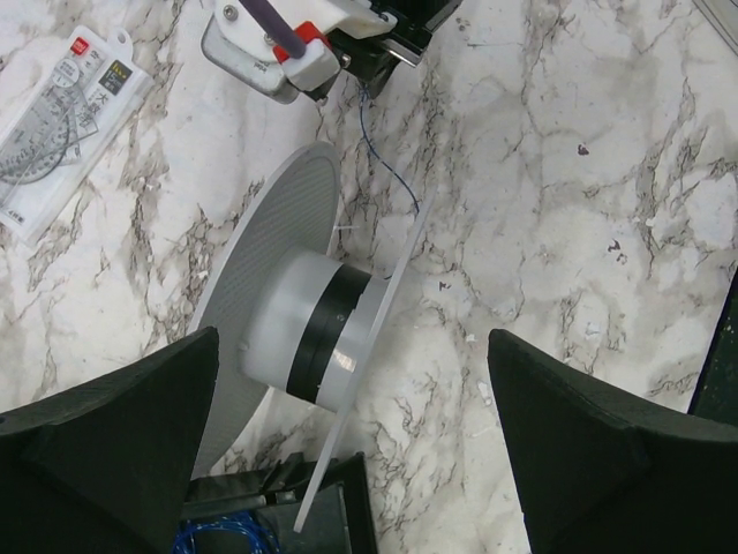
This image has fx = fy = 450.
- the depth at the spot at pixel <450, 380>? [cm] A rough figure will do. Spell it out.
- thirty-six centimetres
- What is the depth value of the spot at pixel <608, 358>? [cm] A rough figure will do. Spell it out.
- thirty-five centimetres
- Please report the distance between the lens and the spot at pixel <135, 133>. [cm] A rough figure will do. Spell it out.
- thirty-eight centimetres
